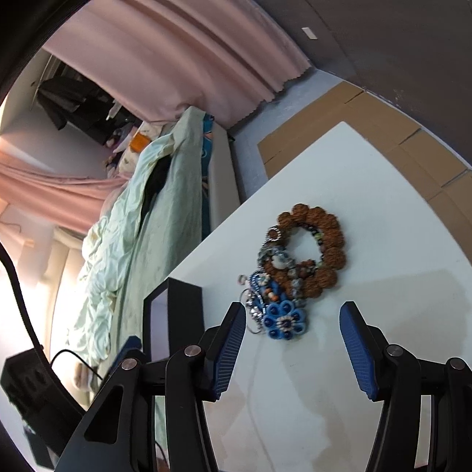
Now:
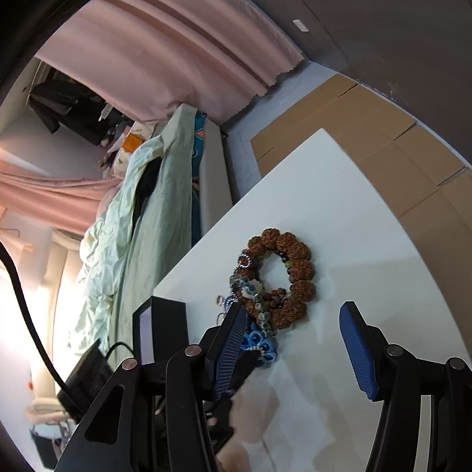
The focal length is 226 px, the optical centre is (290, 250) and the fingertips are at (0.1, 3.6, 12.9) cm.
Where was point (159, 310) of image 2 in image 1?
[176, 293]
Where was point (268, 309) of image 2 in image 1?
[300, 277]
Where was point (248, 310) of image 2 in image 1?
[278, 282]
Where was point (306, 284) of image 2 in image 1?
[338, 251]
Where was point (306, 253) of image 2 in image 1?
[337, 224]
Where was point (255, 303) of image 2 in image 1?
[288, 270]
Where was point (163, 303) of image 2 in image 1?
[180, 285]
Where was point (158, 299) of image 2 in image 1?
[175, 280]
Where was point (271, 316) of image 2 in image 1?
[303, 283]
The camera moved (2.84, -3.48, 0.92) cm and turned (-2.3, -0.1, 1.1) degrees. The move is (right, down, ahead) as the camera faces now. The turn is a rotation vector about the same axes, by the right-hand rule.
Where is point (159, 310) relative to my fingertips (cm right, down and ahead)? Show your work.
Match in image 1: (176, 293)
Lens distortion: too large to triangulate
Depth: about 26.4 cm
Right of the camera: about -17.9 cm
Down from the camera: about 8.3 cm
Offset = (right, down, depth) - fingertips = (-17.9, 8.3, 26.4) - (0.1, 3.6, 12.9) = (-18.0, 4.7, 13.5) cm
Is that point where the fingertips would close? no
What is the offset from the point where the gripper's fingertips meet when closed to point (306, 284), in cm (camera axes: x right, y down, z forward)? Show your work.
Match in image 1: (338, 251)
Lens distortion: small
Corrected for the turn = (338, 251) rotated by (2.3, 0.1, -1.1) degrees = (338, 241)
Parallax in y = 241 - 284 = -43 px
Pixels from centre = 241 - 250 = -9 px
Depth = (focal length * move down - pixels from centre * move ahead) / parallax = (226 * (-3.48) - (-9) * 0.92) / (-43) = (-786.48 - (-8.28)) / (-43) = -778.2 / (-43) = 18.1 cm
Right of the camera = (x - centre x) * depth / focal length = (306 - 290) * 18.1 / 226 = 1.3 cm
Down from the camera = (y - centre y) * depth / focal length = (284 - 250) * 18.1 / 226 = 2.7 cm
Offset = (right, down, depth) - fingertips = (1.3, 2.7, 18.1) - (0.1, 3.6, 12.9) = (1.2, -0.9, 5.2) cm
Is that point where the fingertips would close? no
